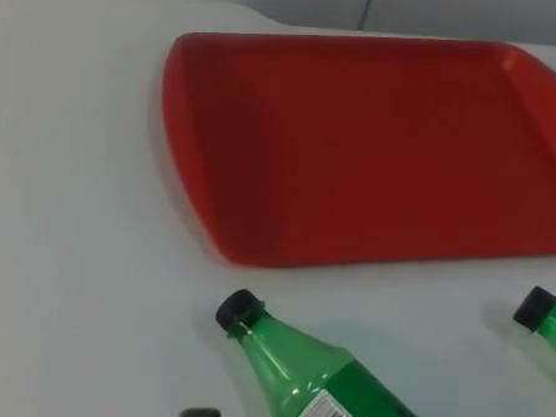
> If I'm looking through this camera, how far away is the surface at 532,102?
Approx. 73.8 cm
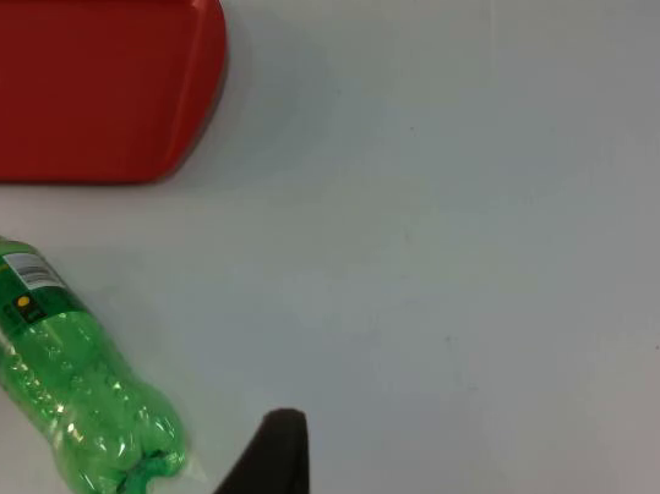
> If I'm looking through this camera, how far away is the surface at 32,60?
Approx. 64.8 cm
